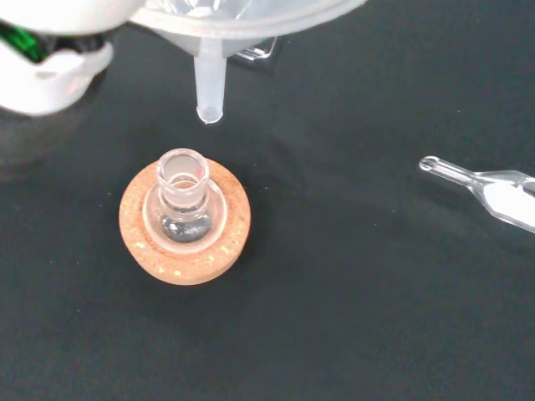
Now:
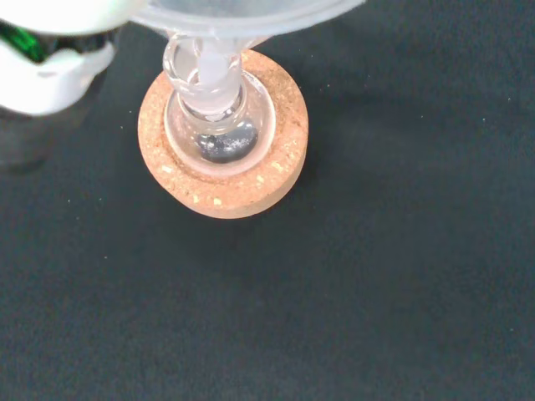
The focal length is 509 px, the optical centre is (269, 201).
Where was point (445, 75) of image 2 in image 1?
[350, 189]
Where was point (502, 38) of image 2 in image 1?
[391, 166]
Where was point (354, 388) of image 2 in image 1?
out of view
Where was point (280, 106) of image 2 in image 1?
[230, 204]
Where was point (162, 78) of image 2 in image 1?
[142, 174]
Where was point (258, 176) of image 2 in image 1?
[210, 256]
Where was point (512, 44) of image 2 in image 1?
[398, 172]
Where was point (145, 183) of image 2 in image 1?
[116, 252]
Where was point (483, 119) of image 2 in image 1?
[374, 224]
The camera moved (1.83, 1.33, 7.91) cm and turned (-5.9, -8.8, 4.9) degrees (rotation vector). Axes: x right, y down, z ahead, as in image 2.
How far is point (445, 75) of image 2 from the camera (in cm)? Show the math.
Same point in image 1: (350, 189)
Lens distortion: small
Without the rotation = (350, 189) rotated by (5.9, 8.8, -4.9) degrees = (430, 124)
Shift in y = 124 − 75 = 49 px
Pixels from centre = 124 − 201 = -77 px
Depth = (focal length × move down − pixels from centre × move ahead) ÷ shift = (509 × 1.33 − (-77) × 7.91) ÷ 49 = (676.97 − (-609.07)) ÷ 49 = 1286.04 ÷ 49 = 26.2 cm
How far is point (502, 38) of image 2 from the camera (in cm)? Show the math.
Same point in image 1: (391, 166)
Lens distortion: small
Without the rotation = (391, 166) rotated by (5.9, 8.8, -4.9) degrees = (474, 95)
Shift in y = 95 − 38 = 57 px
Pixels from centre = 95 − 201 = -106 px
Depth = (focal length × move down − pixels from centre × move ahead) ÷ shift = (509 × 1.33 − (-106) × 7.91) ÷ 57 = (676.97 − (-838.46)) ÷ 57 = 1515.43 ÷ 57 = 26.6 cm
